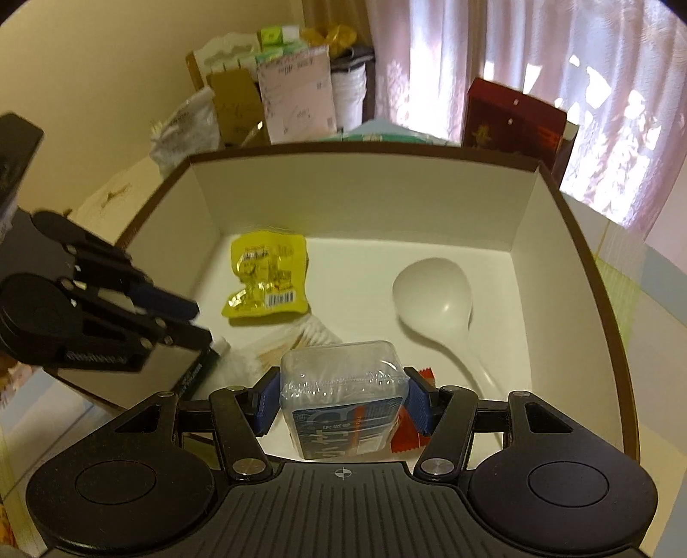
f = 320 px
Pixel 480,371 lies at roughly 22.5 centimetres from the camera.
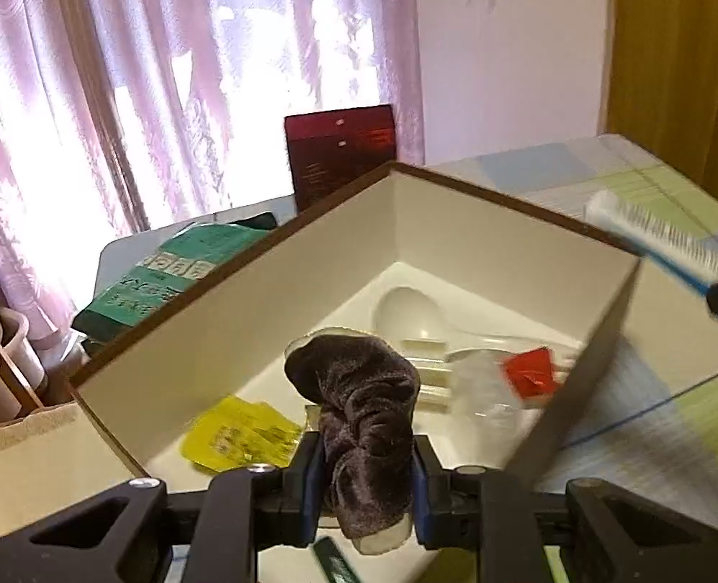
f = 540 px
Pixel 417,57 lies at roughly 145.6 centimetres from the camera.
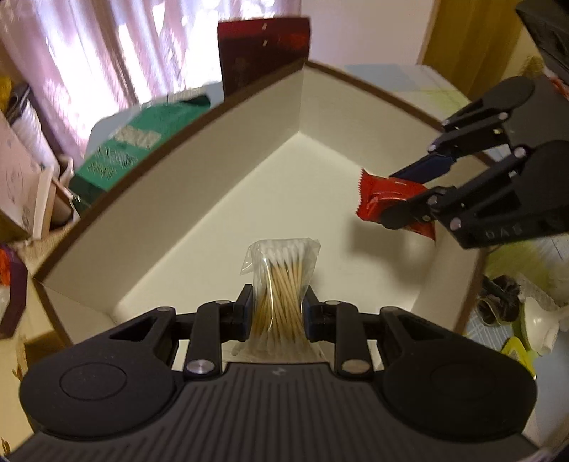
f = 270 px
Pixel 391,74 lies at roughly 47.7 centimetres from the camera.
